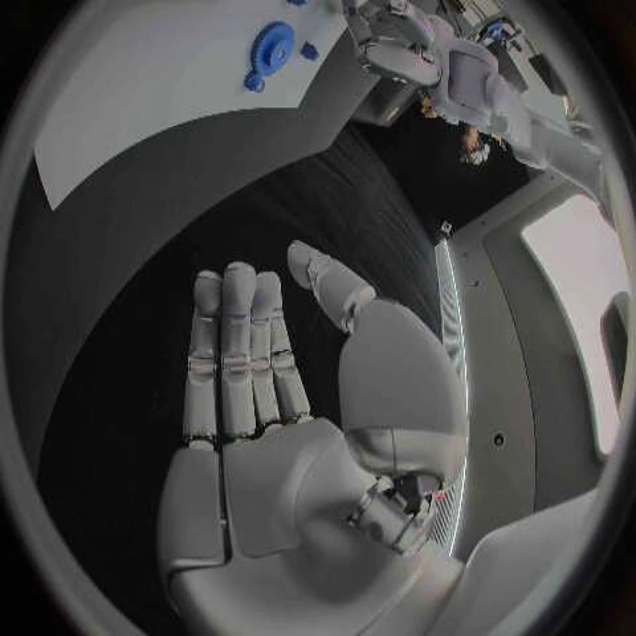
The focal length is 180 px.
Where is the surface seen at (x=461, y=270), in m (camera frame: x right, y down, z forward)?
(2.254, -0.558, 2.113)

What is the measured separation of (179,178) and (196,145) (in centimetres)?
4.2

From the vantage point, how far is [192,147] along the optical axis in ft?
0.496

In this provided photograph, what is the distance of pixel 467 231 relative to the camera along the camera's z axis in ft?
7.020

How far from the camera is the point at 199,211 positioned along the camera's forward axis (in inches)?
10.26

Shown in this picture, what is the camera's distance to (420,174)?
209.1 centimetres

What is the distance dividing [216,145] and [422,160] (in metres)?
2.992

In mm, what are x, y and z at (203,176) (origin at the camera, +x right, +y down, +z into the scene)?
(-168, -172, 210)

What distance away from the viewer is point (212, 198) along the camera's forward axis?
0.273m

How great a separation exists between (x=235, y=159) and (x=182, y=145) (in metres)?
0.130

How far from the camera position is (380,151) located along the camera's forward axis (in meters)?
2.084

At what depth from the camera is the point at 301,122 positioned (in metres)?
0.327

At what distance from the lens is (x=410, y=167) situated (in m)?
2.088

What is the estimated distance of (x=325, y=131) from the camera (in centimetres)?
48.6

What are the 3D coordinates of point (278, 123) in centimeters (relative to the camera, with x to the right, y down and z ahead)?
(-6.7, -30.4, 26.8)

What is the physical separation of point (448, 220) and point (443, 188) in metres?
0.472

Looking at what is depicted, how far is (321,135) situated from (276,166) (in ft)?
0.748

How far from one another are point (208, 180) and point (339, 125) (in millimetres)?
577
